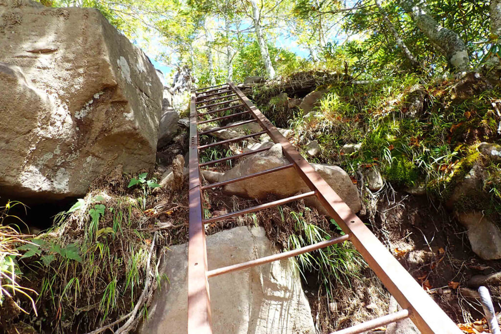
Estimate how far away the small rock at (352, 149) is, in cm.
295.3
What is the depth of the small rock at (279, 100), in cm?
430.1
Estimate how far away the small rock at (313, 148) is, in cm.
309.0
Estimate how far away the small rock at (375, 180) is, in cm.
269.3
